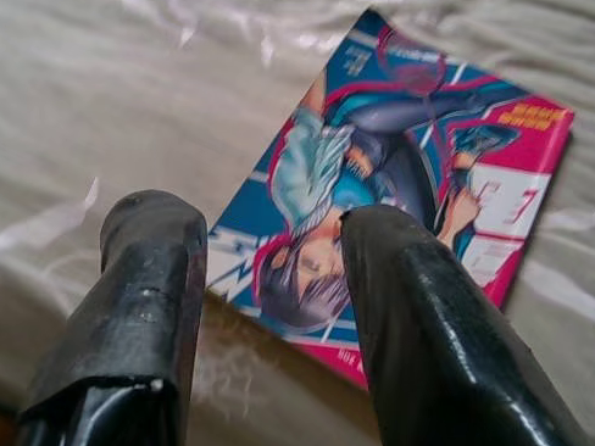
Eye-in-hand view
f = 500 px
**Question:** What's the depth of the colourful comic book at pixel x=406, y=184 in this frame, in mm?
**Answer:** 284 millimetres.

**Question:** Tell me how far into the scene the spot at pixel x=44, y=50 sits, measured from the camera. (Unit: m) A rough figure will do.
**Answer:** 0.31 metres.

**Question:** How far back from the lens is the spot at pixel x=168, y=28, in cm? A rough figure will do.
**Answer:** 33 centimetres.

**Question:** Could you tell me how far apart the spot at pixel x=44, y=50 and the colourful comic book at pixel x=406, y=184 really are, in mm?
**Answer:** 256 millimetres.

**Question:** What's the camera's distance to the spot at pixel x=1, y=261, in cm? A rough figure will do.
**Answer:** 26 centimetres.

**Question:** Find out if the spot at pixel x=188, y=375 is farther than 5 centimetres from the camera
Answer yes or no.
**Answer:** Yes.

